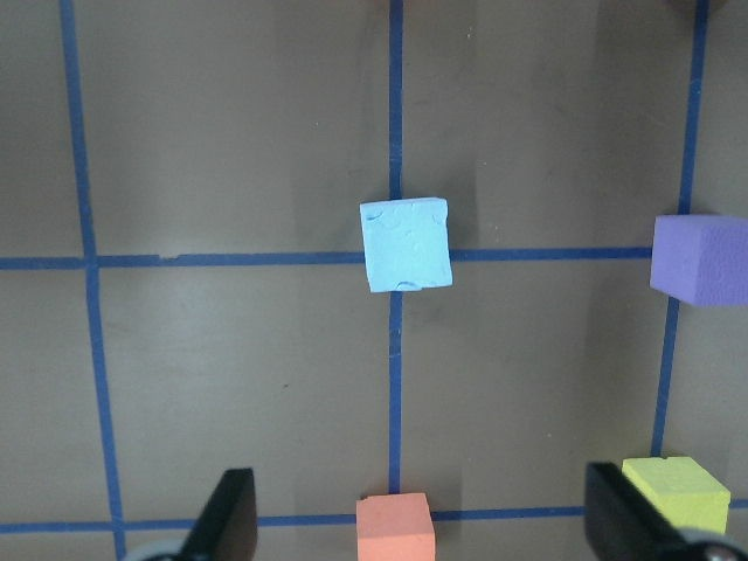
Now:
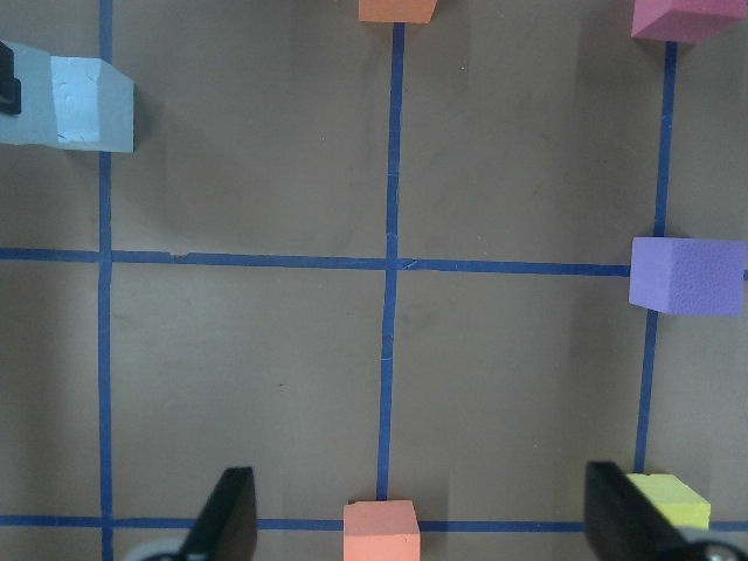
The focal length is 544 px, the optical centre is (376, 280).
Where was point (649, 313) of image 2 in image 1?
[671, 298]
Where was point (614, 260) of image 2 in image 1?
[634, 241]
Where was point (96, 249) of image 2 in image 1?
[80, 255]
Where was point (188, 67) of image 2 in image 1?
[162, 48]
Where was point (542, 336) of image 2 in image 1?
[558, 324]
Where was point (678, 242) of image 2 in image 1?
[707, 229]
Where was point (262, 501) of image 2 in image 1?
[271, 500]
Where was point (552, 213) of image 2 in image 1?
[568, 194]
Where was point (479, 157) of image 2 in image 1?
[489, 136]
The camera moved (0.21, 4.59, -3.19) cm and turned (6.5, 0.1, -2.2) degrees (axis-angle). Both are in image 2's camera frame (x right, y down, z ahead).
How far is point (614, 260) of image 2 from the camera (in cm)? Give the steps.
In image 1: (634, 241)
Lens distortion: small
With the camera's turn undone = (634, 241) rotated by (-6.5, -0.1, 2.2) degrees = (633, 313)
Shift in y = 313 − 260 = 53 px
Pixels from centre = 313 − 280 = 33 px
Depth = (focal length × move down − pixels from centre × move ahead) ÷ shift = (544 × 4.59 − 33 × (-3.19)) ÷ 53 = (2496.96 − (-105.27)) ÷ 53 = 2602.23 ÷ 53 = 49.1 cm
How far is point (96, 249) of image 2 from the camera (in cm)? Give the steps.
In image 1: (80, 255)
Lens distortion: small
With the camera's turn undone = (80, 255) rotated by (-6.5, -0.1, 2.2) degrees = (79, 305)
Shift in y = 305 − 249 = 56 px
Pixels from centre = 305 − 280 = 25 px
Depth = (focal length × move down − pixels from centre × move ahead) ÷ shift = (544 × 4.59 − 25 × (-3.19)) ÷ 56 = (2496.96 − (-79.75)) ÷ 56 = 2576.71 ÷ 56 = 46.0 cm
